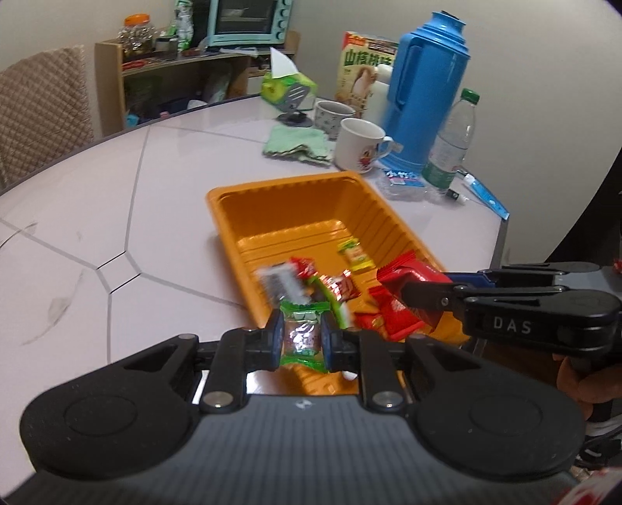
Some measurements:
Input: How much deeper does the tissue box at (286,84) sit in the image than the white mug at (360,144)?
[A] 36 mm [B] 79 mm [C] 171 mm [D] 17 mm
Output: [C]
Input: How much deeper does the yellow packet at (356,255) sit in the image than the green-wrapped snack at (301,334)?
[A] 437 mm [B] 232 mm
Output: [B]
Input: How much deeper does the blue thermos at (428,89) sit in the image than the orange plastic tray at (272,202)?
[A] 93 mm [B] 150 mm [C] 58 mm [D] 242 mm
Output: [A]
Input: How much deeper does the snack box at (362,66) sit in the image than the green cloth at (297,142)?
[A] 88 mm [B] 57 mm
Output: [A]
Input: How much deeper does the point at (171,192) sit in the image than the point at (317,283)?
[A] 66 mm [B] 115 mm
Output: [B]
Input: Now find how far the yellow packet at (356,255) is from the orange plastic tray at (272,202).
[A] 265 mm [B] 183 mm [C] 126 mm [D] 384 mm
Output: [C]
